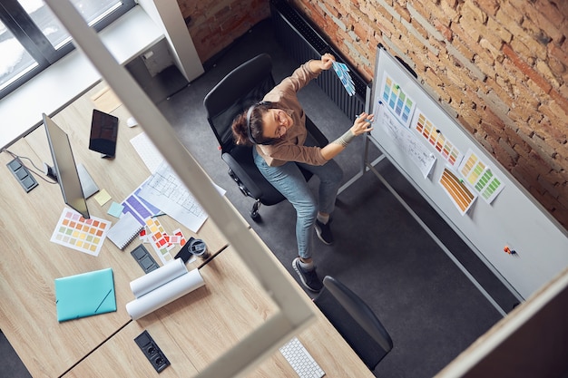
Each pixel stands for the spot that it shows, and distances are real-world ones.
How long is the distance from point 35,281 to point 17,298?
112 mm

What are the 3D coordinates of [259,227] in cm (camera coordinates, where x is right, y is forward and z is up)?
(-15, 359, -24)

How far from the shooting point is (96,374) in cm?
253

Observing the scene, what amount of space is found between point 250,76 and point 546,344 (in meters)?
2.21

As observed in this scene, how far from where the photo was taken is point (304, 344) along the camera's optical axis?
2434mm

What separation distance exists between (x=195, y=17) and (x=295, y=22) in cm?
65

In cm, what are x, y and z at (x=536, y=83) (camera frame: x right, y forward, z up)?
(93, 207, 39)

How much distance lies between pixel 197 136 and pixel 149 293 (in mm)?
1527

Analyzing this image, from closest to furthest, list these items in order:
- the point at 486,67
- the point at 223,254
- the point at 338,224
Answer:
the point at 486,67 < the point at 223,254 < the point at 338,224

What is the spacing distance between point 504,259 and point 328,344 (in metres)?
1.01

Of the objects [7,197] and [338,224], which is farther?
[338,224]

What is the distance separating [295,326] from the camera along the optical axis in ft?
2.76

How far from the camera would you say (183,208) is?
9.16ft

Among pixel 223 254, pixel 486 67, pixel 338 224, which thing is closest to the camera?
pixel 486 67

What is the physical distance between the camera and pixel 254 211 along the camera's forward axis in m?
3.55

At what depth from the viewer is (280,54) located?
13.3 feet

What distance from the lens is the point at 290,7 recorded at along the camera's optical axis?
144 inches

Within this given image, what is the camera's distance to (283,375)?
2.40 metres

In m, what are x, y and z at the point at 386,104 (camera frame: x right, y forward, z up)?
(0.51, 2.79, 0.42)

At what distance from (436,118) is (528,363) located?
161cm

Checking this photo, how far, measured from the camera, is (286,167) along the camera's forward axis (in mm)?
3033

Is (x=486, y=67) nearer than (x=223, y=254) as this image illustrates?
Yes
